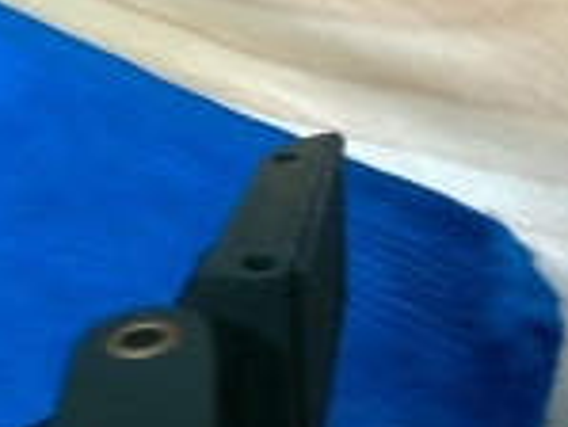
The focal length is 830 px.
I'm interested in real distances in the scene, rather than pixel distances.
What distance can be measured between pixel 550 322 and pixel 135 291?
0.062 metres

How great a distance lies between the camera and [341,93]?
140 millimetres

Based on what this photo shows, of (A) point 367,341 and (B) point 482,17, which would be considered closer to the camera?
(A) point 367,341

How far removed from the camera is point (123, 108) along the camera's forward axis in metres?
0.146

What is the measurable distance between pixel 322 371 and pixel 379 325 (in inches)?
1.38

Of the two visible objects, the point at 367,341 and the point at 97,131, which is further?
the point at 97,131

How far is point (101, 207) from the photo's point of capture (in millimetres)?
139

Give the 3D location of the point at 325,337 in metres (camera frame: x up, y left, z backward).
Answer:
(-0.013, -0.005, -0.087)

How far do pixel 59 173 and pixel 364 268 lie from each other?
54 mm

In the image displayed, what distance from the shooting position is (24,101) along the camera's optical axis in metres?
0.152

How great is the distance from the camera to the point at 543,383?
0.110 m

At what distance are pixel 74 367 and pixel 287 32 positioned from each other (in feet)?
0.308

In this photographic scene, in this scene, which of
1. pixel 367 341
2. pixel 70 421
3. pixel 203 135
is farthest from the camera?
pixel 203 135

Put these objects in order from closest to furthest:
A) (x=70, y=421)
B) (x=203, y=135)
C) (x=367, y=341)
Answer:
(x=70, y=421), (x=367, y=341), (x=203, y=135)

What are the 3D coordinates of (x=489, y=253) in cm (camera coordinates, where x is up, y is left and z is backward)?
(-0.6, -3.0, -11.9)

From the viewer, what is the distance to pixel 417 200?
0.126m

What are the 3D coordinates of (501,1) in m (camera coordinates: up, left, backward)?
(0.038, -0.039, -0.142)

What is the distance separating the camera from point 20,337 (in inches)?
5.19

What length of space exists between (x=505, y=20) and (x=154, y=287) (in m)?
0.073

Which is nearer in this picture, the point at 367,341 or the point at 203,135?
the point at 367,341

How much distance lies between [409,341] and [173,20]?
0.077 m

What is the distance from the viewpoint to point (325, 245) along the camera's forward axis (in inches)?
3.45

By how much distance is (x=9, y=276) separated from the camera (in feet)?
0.449
